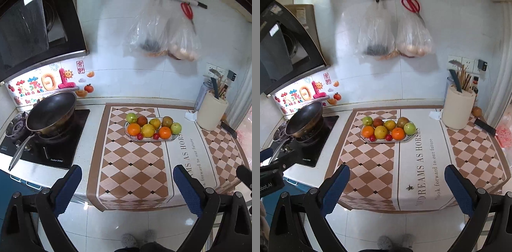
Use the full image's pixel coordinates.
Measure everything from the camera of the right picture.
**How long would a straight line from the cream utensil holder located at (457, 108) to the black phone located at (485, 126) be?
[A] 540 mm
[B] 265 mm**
B

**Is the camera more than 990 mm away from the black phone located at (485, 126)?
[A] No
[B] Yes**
A

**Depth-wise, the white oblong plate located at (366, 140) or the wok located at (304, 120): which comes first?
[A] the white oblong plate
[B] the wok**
A

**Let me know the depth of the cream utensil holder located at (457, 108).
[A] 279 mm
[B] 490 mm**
B

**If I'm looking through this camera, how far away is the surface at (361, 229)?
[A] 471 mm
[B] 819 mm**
B

